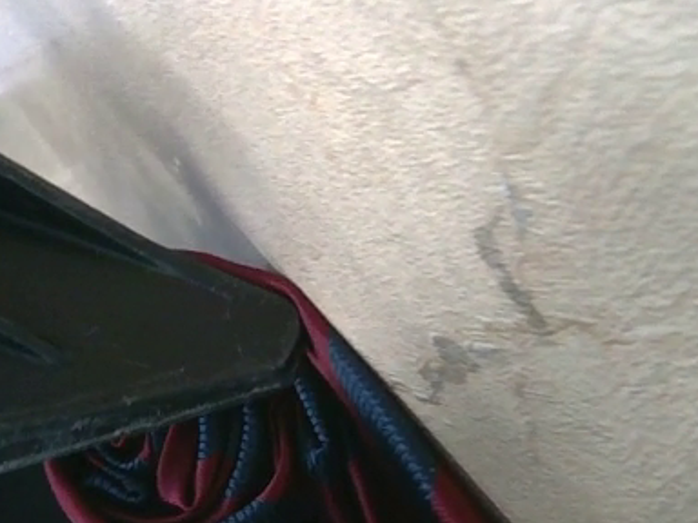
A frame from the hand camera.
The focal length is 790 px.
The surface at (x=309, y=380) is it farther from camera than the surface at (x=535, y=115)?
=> yep
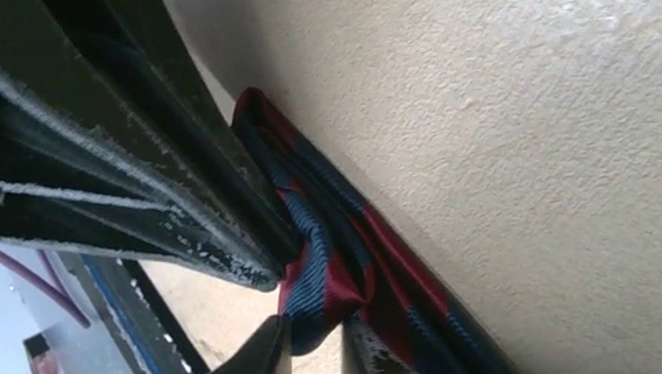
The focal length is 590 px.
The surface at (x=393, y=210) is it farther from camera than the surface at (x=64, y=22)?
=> yep
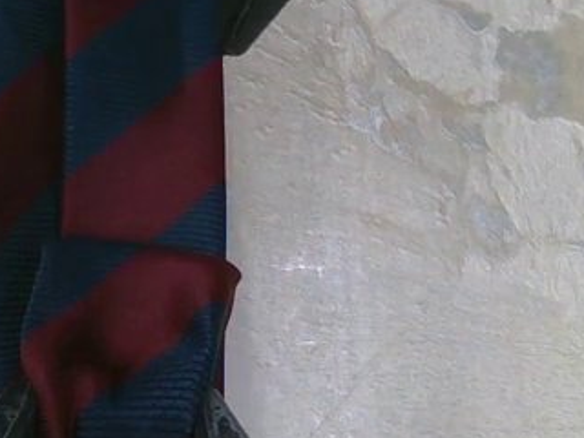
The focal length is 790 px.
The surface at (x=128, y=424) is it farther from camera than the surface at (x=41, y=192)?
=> nope
